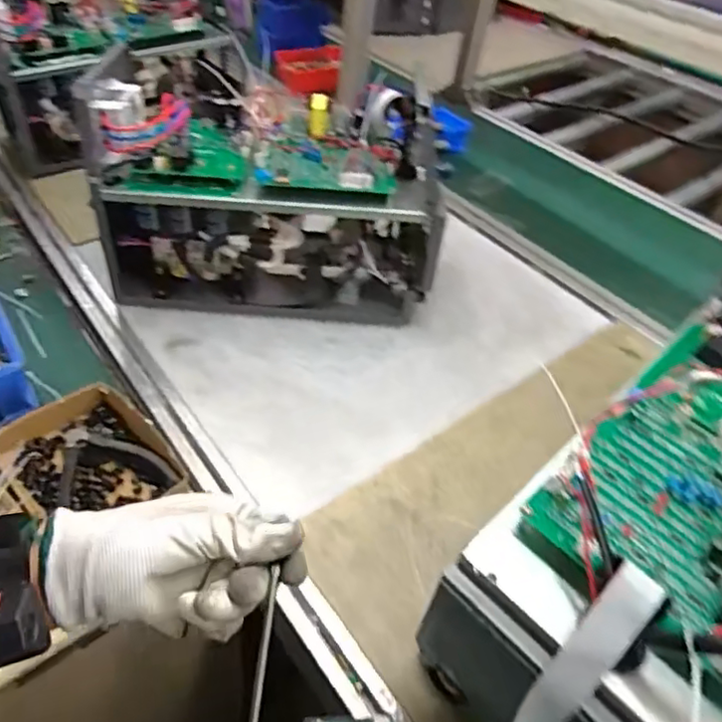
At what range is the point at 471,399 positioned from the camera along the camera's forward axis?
0.821 m

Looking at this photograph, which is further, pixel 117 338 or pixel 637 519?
pixel 117 338

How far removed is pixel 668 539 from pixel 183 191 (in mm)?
615

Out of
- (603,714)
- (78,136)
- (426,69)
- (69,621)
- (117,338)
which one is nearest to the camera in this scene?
(69,621)

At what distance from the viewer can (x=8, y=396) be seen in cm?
66.0

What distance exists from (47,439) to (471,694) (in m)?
0.479

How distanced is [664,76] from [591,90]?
0.252 meters

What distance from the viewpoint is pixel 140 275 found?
0.853m

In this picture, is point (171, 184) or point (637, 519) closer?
point (637, 519)

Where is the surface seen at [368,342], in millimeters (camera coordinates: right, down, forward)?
(7, -28, 875)

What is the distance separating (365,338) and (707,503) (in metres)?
0.486

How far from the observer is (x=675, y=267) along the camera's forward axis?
1.116 metres

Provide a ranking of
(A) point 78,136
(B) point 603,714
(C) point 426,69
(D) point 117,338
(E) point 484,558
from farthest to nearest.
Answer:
1. (C) point 426,69
2. (A) point 78,136
3. (D) point 117,338
4. (E) point 484,558
5. (B) point 603,714

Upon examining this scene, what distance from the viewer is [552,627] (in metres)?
0.431

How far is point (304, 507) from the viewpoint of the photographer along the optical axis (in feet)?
2.238

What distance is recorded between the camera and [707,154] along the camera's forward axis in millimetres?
1480

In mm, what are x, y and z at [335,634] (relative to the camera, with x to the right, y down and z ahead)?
(-26, 250, 596)

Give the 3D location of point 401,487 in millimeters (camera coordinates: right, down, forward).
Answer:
(41, 138, 708)

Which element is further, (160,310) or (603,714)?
(160,310)

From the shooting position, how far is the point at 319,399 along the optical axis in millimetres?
804

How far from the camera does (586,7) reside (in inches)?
33.02

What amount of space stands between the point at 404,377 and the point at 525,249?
392 millimetres

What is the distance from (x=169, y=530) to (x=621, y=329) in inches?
30.48
